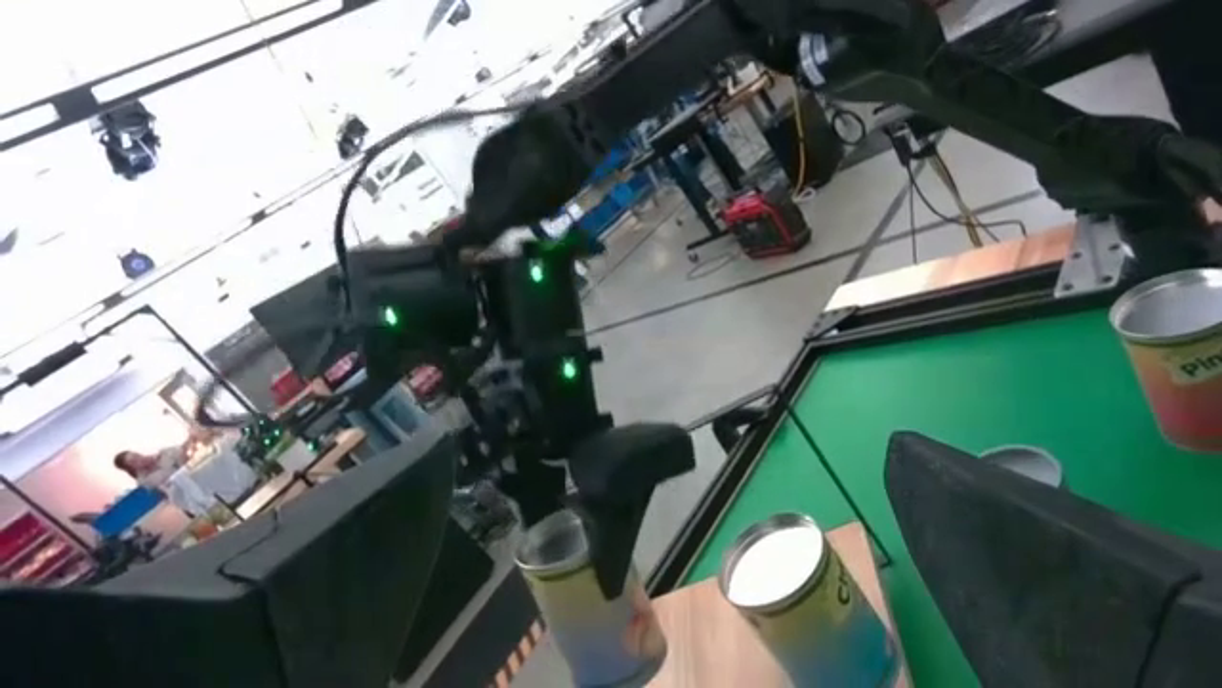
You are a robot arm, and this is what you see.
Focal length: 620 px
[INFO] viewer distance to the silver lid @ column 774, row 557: 352mm
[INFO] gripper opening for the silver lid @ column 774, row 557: 65mm
